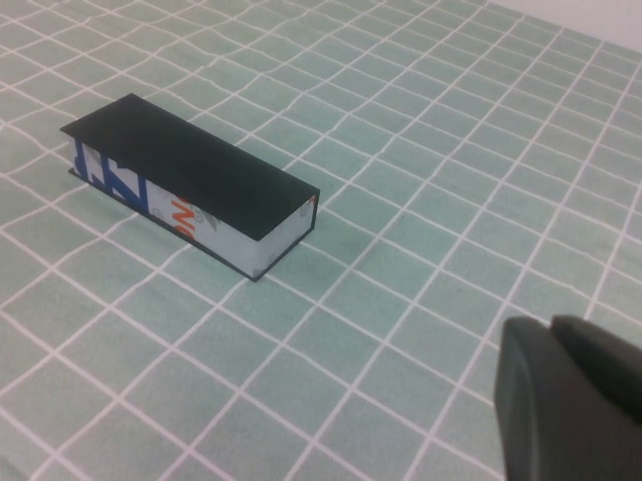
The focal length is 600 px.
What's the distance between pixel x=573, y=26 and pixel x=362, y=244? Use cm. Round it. around 48 cm
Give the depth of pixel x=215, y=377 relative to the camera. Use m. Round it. around 0.33 m
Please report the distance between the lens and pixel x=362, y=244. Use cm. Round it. around 42 cm
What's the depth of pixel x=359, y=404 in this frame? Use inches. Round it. around 13 in
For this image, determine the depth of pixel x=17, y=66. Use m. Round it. around 0.53 m
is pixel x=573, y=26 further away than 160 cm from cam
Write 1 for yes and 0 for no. 0
